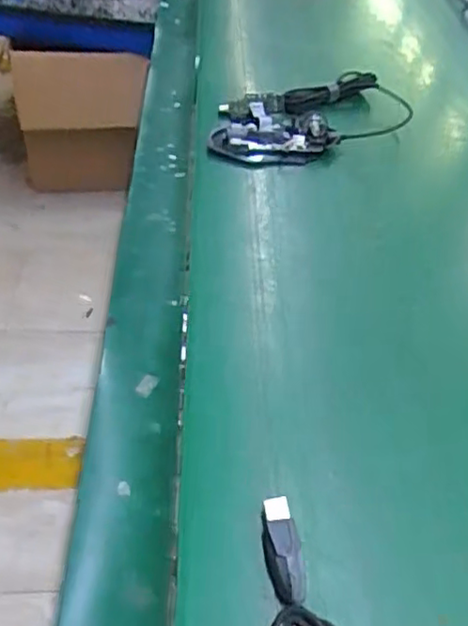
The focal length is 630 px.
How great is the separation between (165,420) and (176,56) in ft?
1.687

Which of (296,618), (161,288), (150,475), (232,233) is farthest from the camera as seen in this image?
(232,233)

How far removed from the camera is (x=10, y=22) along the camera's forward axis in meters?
1.620

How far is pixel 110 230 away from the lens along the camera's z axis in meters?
1.691

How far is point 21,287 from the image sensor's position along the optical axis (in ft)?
5.267

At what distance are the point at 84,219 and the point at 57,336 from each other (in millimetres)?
425

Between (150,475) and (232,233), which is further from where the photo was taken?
(232,233)

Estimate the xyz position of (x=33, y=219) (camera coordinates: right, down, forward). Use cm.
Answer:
(-54.1, -25.1, 173.4)

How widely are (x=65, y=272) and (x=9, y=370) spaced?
36.8 cm

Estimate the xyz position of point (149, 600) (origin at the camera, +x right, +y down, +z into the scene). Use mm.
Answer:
(-39, 133, 292)

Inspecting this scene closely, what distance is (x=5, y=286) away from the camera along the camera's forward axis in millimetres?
1615

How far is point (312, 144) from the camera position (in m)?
0.587

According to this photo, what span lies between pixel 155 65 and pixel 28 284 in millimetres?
1020

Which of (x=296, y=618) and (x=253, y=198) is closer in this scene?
(x=296, y=618)

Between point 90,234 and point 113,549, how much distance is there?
4.748 feet

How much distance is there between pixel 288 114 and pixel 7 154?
1.447 metres

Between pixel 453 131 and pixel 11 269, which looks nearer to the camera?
pixel 453 131

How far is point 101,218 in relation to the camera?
1713mm

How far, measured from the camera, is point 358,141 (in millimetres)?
593

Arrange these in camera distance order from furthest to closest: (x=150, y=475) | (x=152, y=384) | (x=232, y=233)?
(x=232, y=233)
(x=152, y=384)
(x=150, y=475)

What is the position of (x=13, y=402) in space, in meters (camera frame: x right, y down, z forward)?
(-0.448, 0.182, 1.297)

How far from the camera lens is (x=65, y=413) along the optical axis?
1.276m

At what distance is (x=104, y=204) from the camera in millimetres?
1731
